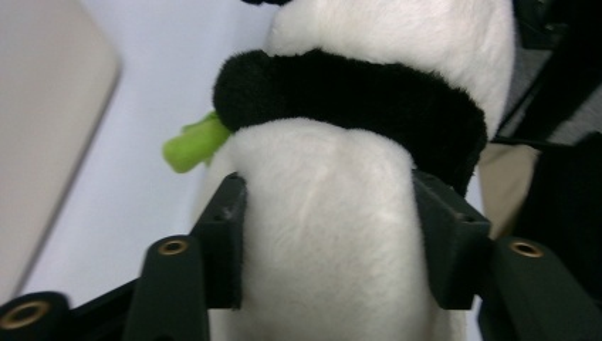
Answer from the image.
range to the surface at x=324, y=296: 7.8 cm
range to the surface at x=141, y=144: 24.2 cm
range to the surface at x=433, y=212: 7.8 cm
